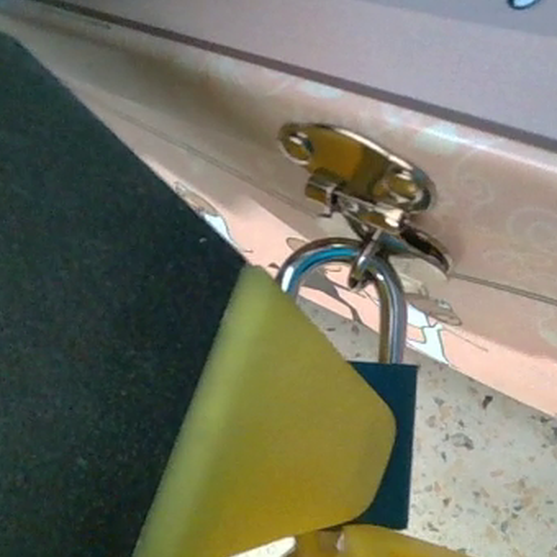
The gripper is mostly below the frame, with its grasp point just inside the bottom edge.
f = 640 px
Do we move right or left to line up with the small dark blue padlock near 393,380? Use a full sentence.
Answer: In the photo, the small dark blue padlock near 393,380 is found to the right of the gripper.
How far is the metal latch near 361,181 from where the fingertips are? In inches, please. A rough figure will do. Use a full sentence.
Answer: Right now, the metal latch near 361,181 is 2 in from the gripper tips.
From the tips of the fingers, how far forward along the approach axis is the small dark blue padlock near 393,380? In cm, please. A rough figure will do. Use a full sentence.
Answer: The small dark blue padlock near 393,380 lies ahead of the gripper tips, along the gripper axis, by 1 cm.
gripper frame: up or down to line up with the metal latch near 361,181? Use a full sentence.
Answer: In the gripper's frame, the vertical direction toward the metal latch near 361,181 is up.
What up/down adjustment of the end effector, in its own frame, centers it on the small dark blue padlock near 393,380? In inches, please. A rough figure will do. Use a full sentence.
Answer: For the arm to point straight at the small dark blue padlock near 393,380, its up/down shift in the end effector's frame is 1 in up.
